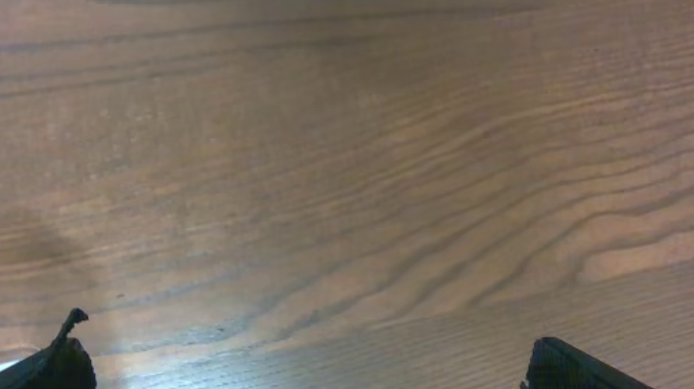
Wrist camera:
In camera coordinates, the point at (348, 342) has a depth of 29.9 centimetres.
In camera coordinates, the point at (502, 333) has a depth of 31.4 centimetres.
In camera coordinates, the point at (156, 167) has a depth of 29.2 centimetres.
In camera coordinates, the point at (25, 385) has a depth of 6.8 centimetres.
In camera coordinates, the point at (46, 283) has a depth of 27.6 centimetres.
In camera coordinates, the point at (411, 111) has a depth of 31.9 centimetres.
